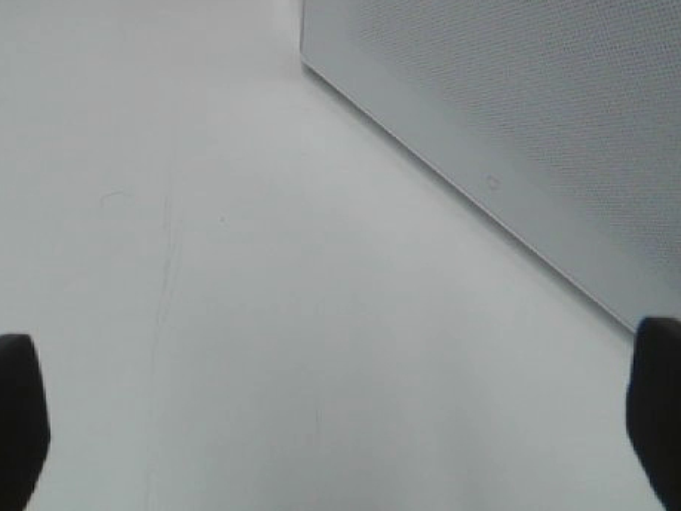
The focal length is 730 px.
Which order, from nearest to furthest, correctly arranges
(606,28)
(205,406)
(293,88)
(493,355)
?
(606,28)
(205,406)
(493,355)
(293,88)

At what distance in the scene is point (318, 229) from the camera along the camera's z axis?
0.45 meters

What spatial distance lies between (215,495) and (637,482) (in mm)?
208

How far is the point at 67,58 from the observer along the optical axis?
1.721 feet

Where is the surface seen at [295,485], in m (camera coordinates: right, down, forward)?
(-0.021, 0.109, 0.362)

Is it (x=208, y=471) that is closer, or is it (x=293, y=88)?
(x=208, y=471)

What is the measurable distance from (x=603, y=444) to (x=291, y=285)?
0.611 feet

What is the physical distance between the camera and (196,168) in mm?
474

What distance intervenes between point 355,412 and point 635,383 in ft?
0.90

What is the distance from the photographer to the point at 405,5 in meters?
0.41

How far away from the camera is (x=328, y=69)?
0.51 metres

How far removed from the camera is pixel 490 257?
0.45m

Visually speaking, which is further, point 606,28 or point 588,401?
point 588,401

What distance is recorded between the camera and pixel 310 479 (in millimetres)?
365

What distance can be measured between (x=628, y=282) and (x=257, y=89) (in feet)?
0.93

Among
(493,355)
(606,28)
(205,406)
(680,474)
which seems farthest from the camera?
(493,355)

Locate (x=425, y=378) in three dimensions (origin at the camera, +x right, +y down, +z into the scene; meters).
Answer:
(0.046, 0.066, 0.401)

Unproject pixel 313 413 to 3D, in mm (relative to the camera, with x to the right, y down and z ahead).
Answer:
(-14, 81, 384)

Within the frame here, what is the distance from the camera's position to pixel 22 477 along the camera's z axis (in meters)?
0.12

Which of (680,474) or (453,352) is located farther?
(453,352)

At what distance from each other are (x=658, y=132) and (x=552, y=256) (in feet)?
0.41

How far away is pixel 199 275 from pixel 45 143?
0.15 m

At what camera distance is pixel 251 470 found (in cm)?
36.5
